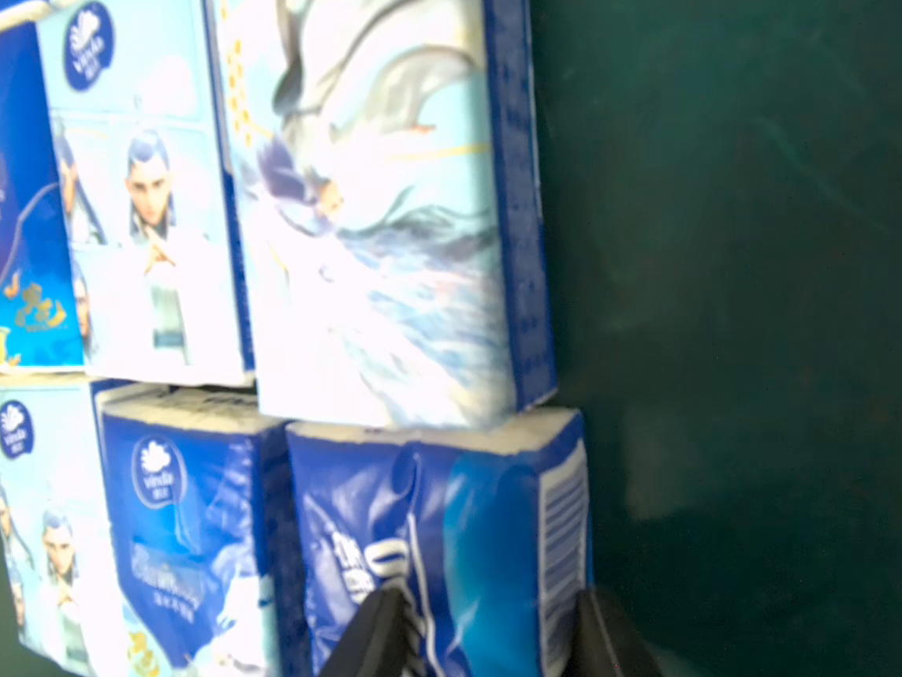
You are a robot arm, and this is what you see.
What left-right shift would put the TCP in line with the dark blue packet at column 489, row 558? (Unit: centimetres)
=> right: 0.3 centimeters
